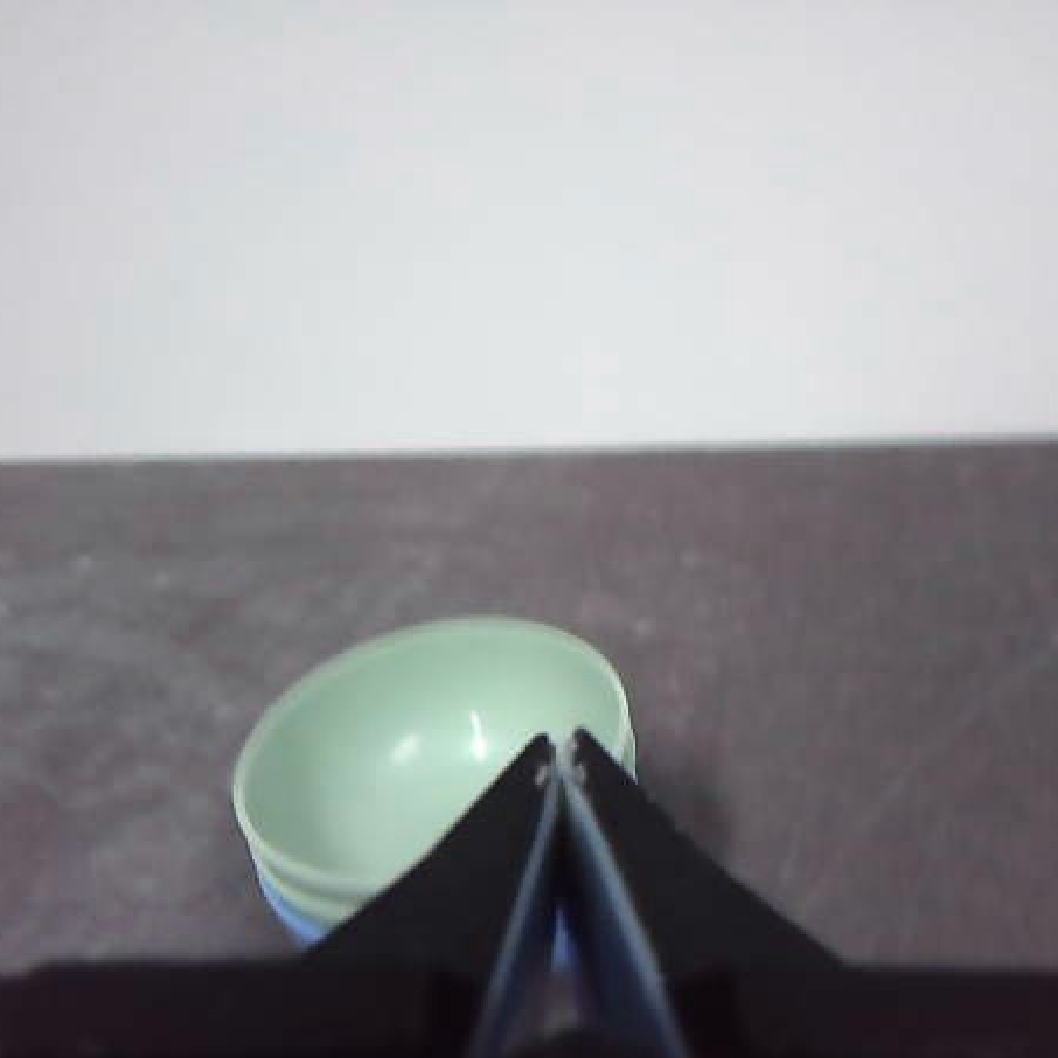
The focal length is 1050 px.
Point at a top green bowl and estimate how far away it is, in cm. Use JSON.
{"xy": [386, 741], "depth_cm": 43.0}
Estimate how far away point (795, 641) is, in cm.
55.4
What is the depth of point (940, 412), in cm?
76.2
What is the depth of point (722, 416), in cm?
80.0
